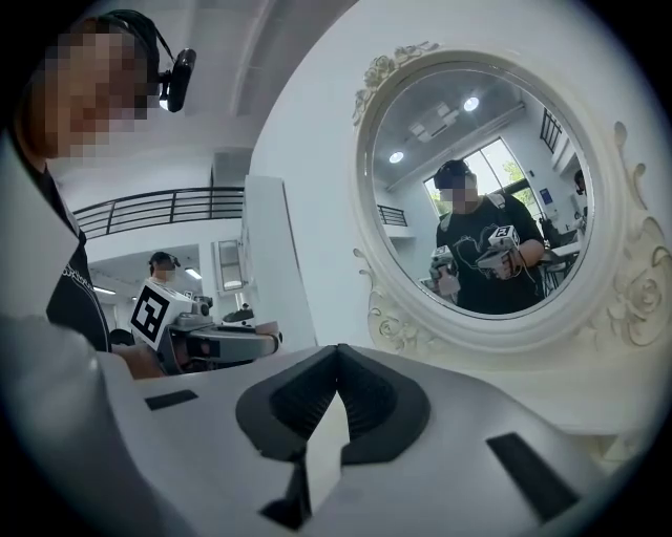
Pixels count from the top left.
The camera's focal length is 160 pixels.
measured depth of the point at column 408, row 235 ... 36 cm
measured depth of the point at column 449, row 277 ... 29 cm
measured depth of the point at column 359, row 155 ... 39 cm
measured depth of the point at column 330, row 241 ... 60 cm
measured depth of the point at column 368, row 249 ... 40 cm
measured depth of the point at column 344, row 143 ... 43 cm
